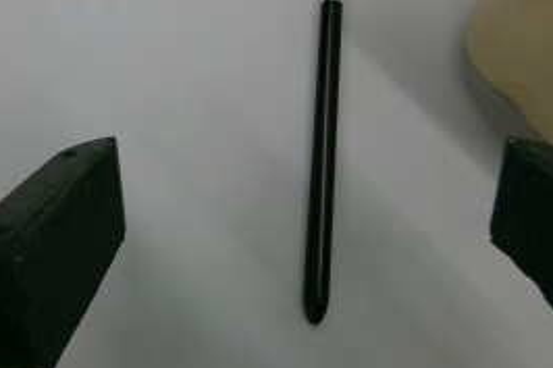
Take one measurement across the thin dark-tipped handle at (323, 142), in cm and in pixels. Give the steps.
Actual span: about 10.5 cm
Edge pixels: (315, 323), (330, 1)
Span in the image = sqrt((330 - 315)^2 + (323 - 1)^2) = 322 px
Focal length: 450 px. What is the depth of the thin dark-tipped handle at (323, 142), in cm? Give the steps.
Depth = focal length * actual span / span in the image = 450 * 10.5 / 322 = 14.7 cm
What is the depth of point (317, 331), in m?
0.129
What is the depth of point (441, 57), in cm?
15.9
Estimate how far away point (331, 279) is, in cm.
13.4
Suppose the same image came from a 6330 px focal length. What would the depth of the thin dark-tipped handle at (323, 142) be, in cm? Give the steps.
Depth = focal length * actual span / span in the image = 6330 * 10.5 / 322 = 206.4 cm
